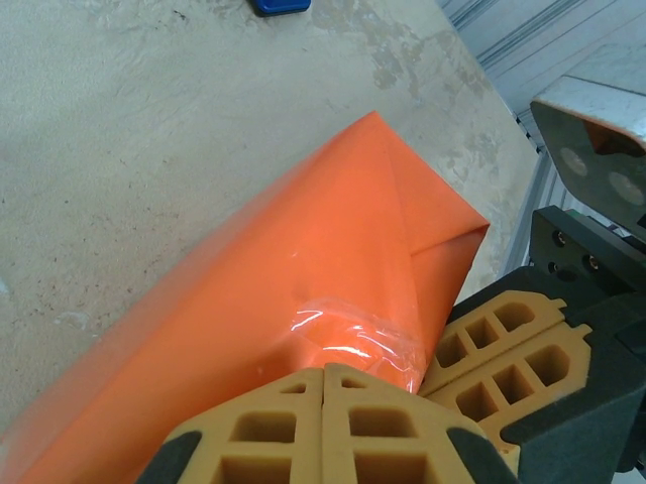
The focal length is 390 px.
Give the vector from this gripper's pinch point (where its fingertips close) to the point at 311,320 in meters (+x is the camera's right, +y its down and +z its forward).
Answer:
(-0.003, -0.014, 0.006)

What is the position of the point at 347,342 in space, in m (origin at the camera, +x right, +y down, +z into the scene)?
(0.008, 0.027, 0.104)

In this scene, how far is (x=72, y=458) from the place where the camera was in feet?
0.236

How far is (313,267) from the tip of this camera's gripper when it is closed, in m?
0.029

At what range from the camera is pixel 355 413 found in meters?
0.071

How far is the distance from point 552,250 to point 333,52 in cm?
29.8

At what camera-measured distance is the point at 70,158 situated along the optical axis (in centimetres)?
21.8

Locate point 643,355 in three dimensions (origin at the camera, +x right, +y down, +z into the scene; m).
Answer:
(0.083, 0.030, 0.099)

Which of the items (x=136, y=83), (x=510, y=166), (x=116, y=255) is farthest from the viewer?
(x=510, y=166)

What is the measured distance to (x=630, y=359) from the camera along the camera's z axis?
10.0 centimetres

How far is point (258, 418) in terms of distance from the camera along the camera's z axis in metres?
0.072

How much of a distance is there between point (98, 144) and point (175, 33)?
0.107 metres

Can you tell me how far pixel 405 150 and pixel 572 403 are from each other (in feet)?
0.298

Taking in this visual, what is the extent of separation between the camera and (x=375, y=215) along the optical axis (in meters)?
0.122

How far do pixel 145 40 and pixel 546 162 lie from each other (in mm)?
565

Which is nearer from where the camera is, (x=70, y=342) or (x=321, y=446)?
(x=321, y=446)

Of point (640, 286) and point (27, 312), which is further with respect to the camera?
point (27, 312)

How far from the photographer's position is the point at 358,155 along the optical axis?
0.127m

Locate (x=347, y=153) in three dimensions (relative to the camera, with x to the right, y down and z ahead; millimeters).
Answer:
(9, -28, 127)

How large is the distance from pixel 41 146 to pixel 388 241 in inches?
7.91

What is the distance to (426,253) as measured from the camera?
131mm

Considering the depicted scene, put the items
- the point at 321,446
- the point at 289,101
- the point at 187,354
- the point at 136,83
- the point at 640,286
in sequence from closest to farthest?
the point at 321,446
the point at 187,354
the point at 640,286
the point at 136,83
the point at 289,101

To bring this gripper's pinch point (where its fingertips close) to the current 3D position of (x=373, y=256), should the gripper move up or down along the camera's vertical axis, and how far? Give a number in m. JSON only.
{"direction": "up", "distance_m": 0.029}

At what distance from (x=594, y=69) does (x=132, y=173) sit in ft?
0.748

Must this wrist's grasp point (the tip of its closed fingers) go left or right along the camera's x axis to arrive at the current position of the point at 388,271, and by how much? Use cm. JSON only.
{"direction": "right", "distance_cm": 2.0}

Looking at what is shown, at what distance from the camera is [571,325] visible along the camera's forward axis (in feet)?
0.375

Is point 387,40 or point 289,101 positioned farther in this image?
point 387,40
